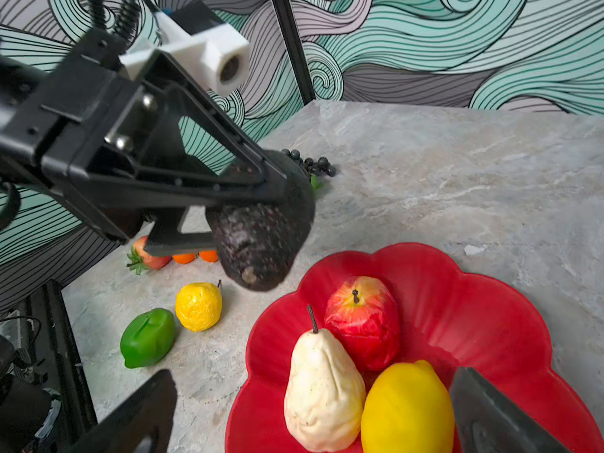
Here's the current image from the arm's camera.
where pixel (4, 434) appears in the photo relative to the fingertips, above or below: below
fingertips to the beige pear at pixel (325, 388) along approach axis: 75 mm
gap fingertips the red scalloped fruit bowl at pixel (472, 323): 219 mm
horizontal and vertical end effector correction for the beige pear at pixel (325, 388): right 11 mm / down 111 mm
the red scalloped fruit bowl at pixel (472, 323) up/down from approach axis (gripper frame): down 107 mm
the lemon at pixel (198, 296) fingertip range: 291 mm
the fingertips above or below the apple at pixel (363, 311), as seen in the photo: below
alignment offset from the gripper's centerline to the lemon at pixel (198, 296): left 133 mm / down 149 mm
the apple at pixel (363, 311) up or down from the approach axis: down
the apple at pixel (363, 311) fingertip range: 158 mm
